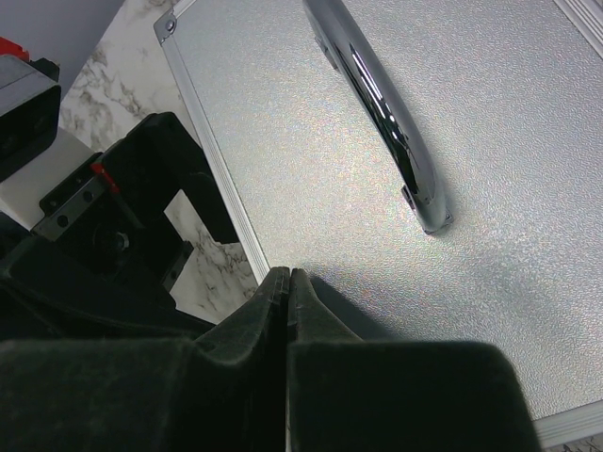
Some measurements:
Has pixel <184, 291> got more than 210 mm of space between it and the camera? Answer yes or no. Yes
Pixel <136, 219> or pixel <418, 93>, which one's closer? Pixel <418, 93>
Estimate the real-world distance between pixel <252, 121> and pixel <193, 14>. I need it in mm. ~72 mm
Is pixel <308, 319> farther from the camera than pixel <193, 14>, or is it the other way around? Pixel <193, 14>
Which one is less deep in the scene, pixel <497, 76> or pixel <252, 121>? Pixel <497, 76>
